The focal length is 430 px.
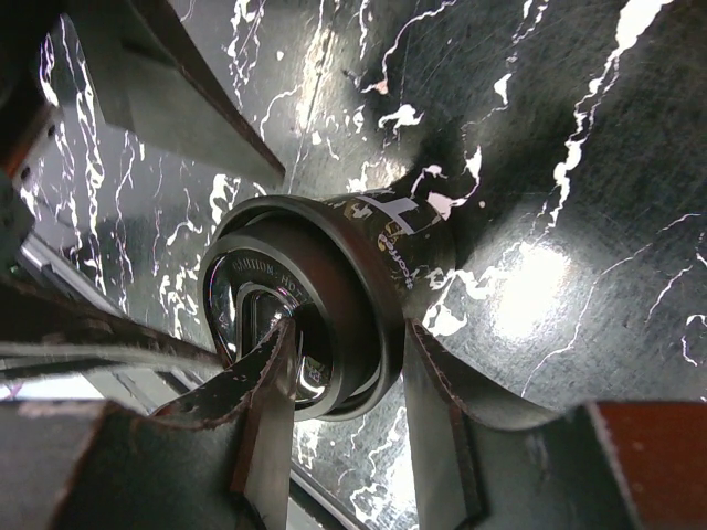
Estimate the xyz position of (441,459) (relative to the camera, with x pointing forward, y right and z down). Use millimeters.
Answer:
(76, 15, 34)

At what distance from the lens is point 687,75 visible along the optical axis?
0.150 meters

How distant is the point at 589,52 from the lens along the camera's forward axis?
0.162 meters

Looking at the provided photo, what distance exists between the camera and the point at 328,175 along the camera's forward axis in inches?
9.64

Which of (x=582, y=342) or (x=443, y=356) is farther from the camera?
(x=582, y=342)

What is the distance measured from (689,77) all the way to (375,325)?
0.459 feet

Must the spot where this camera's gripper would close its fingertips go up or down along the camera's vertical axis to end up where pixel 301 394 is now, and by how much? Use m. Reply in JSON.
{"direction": "down", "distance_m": 0.024}

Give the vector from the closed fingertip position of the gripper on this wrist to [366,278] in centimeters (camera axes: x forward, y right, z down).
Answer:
(-1.8, 0.4, -1.7)

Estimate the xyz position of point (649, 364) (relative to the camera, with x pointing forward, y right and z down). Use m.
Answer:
(0.187, 0.127, 0.042)

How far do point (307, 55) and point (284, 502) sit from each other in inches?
8.27

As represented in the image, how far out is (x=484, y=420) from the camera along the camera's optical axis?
6.4 centimetres

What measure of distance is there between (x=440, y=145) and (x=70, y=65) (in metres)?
0.323

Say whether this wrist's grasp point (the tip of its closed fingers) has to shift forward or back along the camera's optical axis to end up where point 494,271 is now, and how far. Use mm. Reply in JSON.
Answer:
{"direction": "forward", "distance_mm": 62}

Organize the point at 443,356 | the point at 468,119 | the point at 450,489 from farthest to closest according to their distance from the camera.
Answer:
the point at 468,119, the point at 443,356, the point at 450,489

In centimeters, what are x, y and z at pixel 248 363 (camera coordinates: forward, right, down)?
(10.0, -2.5, 2.2)

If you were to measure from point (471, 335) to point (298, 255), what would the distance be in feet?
0.429

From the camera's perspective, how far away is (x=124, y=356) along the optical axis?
12.9cm

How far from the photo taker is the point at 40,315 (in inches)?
4.15

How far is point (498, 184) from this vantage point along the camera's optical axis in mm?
197

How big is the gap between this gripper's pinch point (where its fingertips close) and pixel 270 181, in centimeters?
8.0

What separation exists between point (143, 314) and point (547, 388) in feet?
1.189

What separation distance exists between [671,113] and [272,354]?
163 mm

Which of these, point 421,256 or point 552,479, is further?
point 421,256

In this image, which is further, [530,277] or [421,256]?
[530,277]

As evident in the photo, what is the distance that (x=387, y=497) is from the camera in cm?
31.1

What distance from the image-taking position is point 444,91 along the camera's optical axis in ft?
0.642

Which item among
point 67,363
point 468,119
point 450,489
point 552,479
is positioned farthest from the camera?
point 468,119
